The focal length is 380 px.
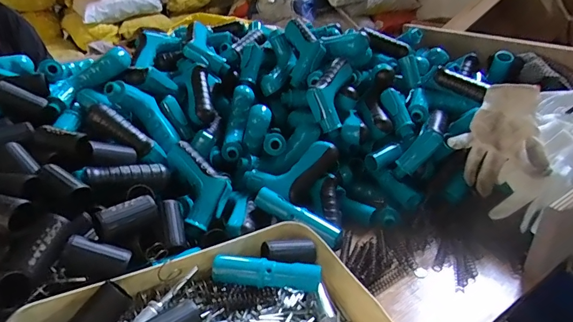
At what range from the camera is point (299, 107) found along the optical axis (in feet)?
2.176

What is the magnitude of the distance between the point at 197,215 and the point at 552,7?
217.6 cm

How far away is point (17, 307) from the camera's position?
0.333 m

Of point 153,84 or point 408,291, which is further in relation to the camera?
point 153,84

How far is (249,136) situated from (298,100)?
0.371ft

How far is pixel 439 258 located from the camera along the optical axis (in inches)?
20.15

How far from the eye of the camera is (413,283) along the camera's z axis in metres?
0.475

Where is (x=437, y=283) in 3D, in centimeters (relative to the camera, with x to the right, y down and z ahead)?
(18.8, 15.2, 47.5)

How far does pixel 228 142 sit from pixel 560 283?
1.920 ft

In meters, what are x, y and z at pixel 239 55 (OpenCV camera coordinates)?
(-0.088, -0.198, 0.714)

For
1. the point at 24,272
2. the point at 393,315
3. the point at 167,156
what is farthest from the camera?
the point at 167,156

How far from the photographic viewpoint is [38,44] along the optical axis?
4.362 ft

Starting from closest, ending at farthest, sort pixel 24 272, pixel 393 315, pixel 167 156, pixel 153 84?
pixel 24 272 < pixel 393 315 < pixel 167 156 < pixel 153 84

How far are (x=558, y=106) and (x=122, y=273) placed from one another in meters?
0.643

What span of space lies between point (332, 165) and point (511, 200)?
0.251m

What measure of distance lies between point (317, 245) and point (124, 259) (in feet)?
0.714

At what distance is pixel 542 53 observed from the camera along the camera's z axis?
25.36 inches

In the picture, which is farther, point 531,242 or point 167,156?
point 167,156

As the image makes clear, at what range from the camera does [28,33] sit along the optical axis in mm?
1301

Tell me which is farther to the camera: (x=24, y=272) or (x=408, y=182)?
(x=408, y=182)

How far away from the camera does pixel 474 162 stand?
1.820 feet

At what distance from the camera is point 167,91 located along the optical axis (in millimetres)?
625

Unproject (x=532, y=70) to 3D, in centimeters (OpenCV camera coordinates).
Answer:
(44.0, -16.1, 68.3)
